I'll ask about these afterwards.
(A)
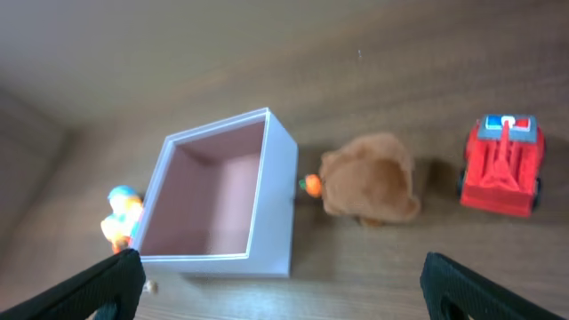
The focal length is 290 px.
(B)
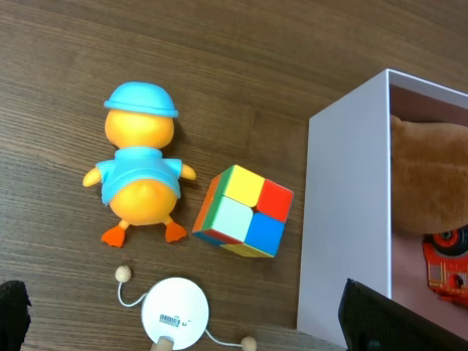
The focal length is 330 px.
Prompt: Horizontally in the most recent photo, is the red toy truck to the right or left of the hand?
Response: right

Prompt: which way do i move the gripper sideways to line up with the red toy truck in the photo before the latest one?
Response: right

